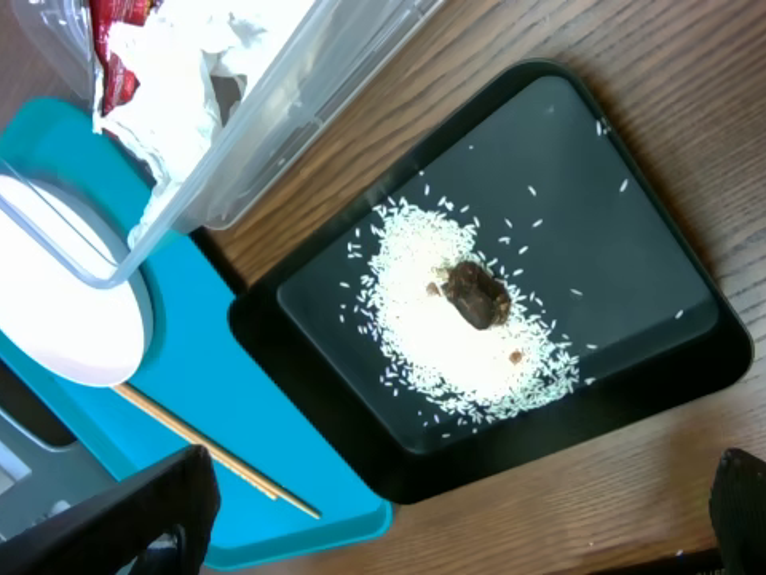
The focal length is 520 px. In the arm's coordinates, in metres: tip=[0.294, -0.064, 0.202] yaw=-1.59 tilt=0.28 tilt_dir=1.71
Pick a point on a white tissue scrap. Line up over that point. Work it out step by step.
White tissue scrap: at (205, 39)
Spot straight below the gripper: (572, 180)
Gap right in the picture ≈ -0.185 m
Gap up in the picture ≈ 0.067 m
Picture right, in the arm's axes = (cos(yaw), sin(yaw)) = (cos(-1.59), sin(-1.59)) = (-0.019, -1.000)
Picture up, in the arm's axes = (-sin(yaw), cos(yaw)) = (1.000, -0.019)
Move = gap right · picture right + gap up · picture up = -0.185 · (-0.019, -1.000) + 0.067 · (1.000, -0.019) = (0.071, 0.184) m
Goal = tip + move = (0.294, -0.064) + (0.071, 0.184) = (0.365, 0.120) m
Length of the move = √(0.071² + 0.184²) = 0.197 m
Already lined up (within 0.02 m)? 0.197 ≥ 0.02, so no
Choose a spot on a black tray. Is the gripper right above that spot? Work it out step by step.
Black tray: at (527, 136)
Spot straight below the gripper: (572, 180)
Gap right in the picture ≈ -0.025 m
Gap up in the picture ≈ 0.022 m
Picture right, in the arm's axes = (cos(yaw), sin(yaw)) = (cos(-1.59), sin(-1.59)) = (-0.019, -1.000)
Picture up, in the arm's axes = (-sin(yaw), cos(yaw)) = (1.000, -0.019)
Move = gap right · picture right + gap up · picture up = -0.025 · (-0.019, -1.000) + 0.022 · (1.000, -0.019) = (0.022, 0.025) m
Goal = tip + move = (0.294, -0.064) + (0.022, 0.025) = (0.316, -0.039) m
Length of the move = √(0.022² + 0.025²) = 0.033 m
Lined up (within 0.02 m)? 0.033 ≥ 0.02, so no
